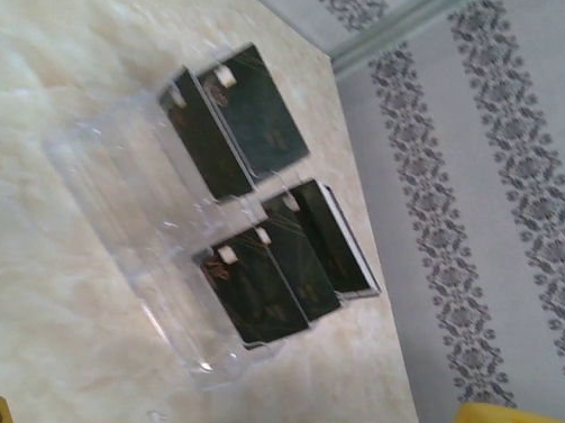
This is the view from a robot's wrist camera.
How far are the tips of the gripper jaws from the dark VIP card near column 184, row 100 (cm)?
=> 26.7
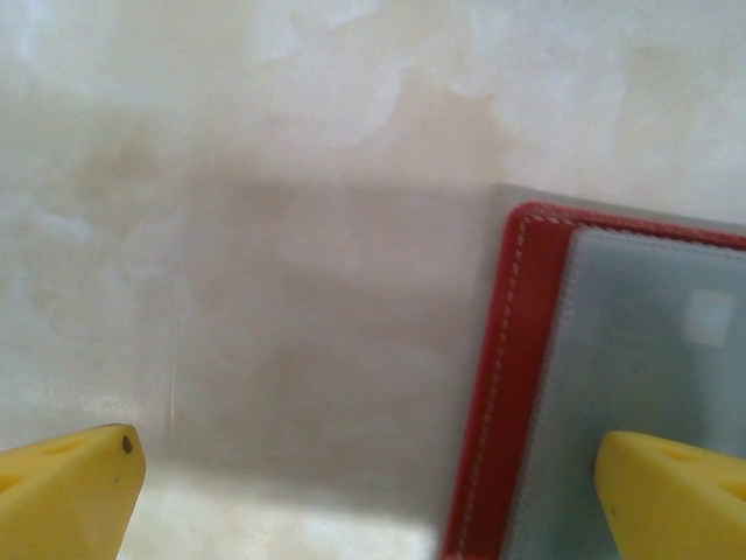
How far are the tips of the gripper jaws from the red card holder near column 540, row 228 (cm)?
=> 6.0
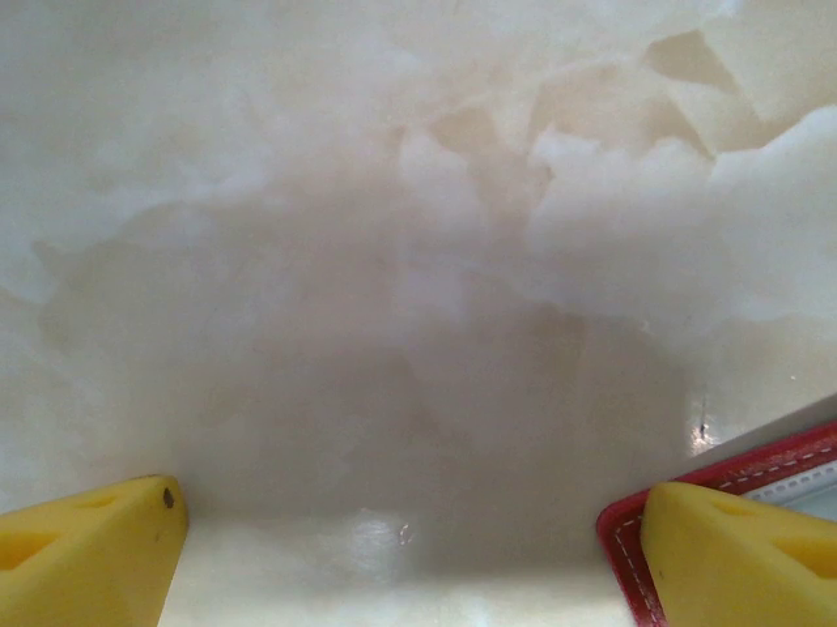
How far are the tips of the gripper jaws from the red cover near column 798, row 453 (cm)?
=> 7.0
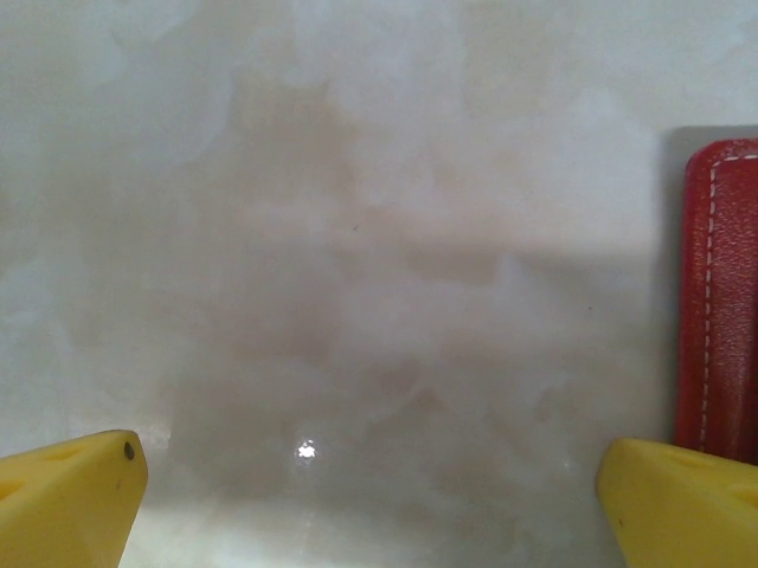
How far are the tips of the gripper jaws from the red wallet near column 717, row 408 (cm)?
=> 6.6
